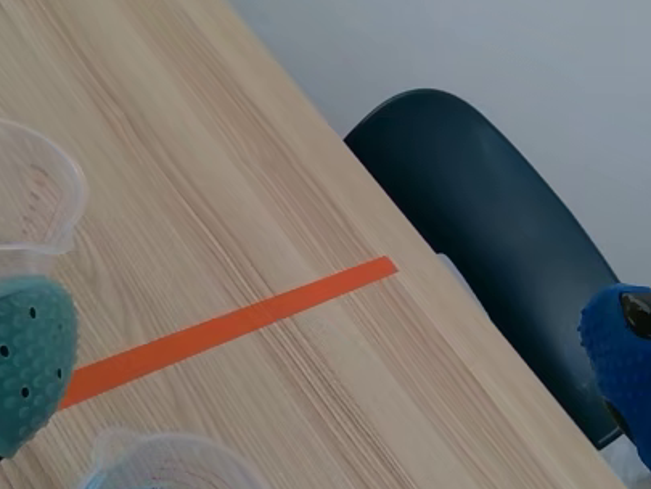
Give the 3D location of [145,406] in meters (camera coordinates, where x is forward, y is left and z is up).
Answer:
(0.390, 0.109, -0.099)

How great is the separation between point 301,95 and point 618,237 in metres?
0.97

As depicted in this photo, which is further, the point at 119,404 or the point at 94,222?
the point at 94,222

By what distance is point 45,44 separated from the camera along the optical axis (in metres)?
0.56

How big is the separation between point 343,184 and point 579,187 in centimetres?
84.8

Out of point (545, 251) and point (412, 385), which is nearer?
point (412, 385)

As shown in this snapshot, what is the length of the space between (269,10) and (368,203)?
64.2 cm

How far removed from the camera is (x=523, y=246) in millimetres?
650

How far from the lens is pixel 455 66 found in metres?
1.16

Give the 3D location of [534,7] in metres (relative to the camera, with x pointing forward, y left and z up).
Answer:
(1.072, -0.358, 0.406)

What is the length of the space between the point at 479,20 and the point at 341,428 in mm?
878

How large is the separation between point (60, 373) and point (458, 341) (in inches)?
19.19

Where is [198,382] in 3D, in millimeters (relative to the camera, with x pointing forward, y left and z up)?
(417, 83, -90)

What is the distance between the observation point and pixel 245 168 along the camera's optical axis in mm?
574

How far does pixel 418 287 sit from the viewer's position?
1.912 feet

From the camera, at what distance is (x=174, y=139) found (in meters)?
0.56

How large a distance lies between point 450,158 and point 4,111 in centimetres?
42.6

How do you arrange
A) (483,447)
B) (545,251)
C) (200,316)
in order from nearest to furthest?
1. (200,316)
2. (483,447)
3. (545,251)

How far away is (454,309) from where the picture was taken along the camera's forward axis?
585 millimetres

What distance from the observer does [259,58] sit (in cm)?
70.1

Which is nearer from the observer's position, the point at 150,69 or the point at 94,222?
the point at 94,222

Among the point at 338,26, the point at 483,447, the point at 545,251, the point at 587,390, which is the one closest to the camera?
the point at 483,447

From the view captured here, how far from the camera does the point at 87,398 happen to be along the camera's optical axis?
377 millimetres
